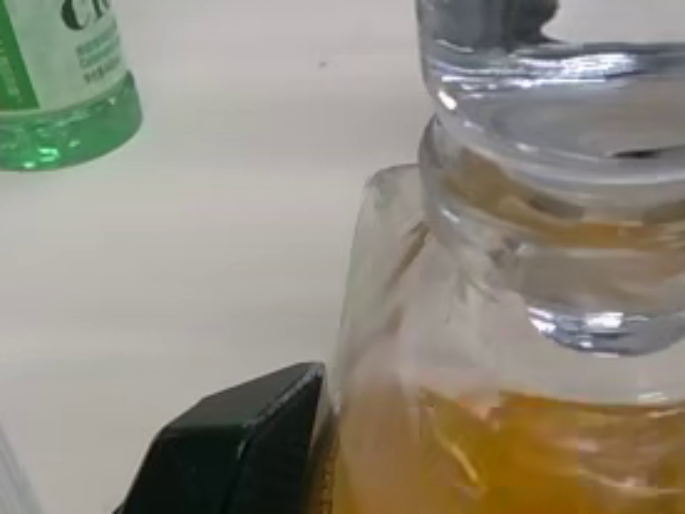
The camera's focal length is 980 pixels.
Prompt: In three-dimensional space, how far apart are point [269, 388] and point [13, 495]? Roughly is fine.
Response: 7 cm.

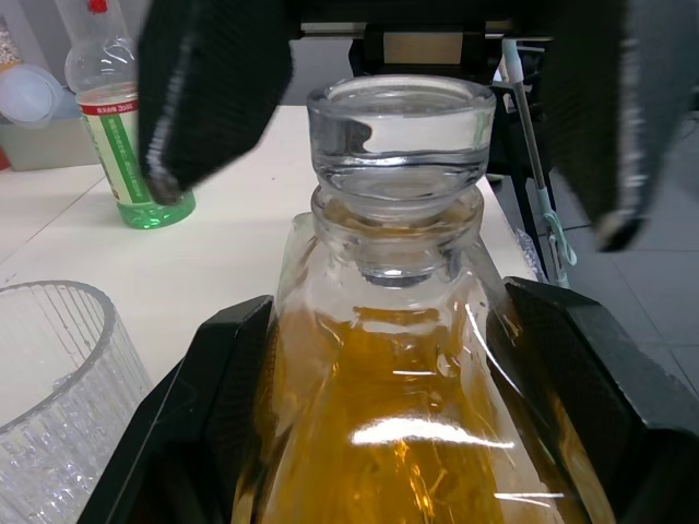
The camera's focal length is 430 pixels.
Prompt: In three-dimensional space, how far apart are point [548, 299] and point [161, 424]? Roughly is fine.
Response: 7 cm.

